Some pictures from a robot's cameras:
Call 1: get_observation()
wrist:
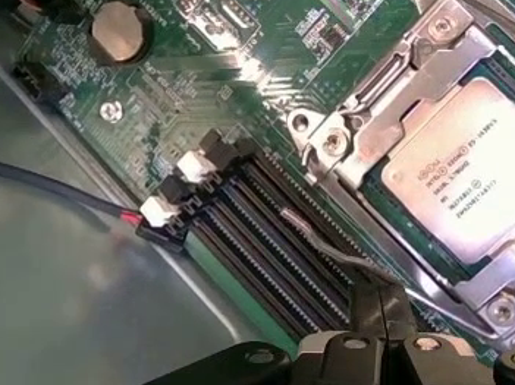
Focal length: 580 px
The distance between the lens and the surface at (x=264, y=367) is 9.9 centimetres.
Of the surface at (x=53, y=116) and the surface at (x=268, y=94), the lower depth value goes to the surface at (x=268, y=94).
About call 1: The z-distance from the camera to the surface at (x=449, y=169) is 15.6 centimetres.
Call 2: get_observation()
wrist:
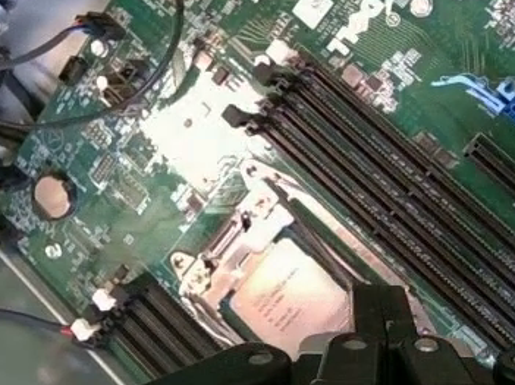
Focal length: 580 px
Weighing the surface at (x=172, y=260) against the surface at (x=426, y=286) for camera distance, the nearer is the surface at (x=426, y=286).
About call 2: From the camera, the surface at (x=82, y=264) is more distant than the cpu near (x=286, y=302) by 5.3 centimetres.
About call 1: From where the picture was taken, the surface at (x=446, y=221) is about 16.0 centimetres away.
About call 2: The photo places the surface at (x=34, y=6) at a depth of 28.6 centimetres.
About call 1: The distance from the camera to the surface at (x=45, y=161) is 20.2 centimetres.
